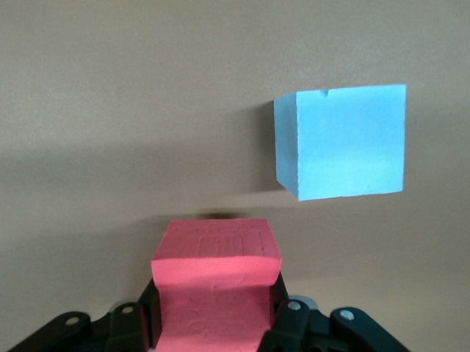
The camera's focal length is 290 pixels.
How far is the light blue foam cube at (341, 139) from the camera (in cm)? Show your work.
Physical size ≈ 5.9 cm
Opposite edges: (338, 88), (345, 196)
Size in pixels = √((345 − 338)² + (196 − 88)²) = 108 px
Distance from the camera = focal length × physical size / size in pixels = 290 × 5.9 / 108 = 15.8 cm
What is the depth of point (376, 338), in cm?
9.3
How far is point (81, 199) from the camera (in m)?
0.206
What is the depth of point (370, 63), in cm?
20.4
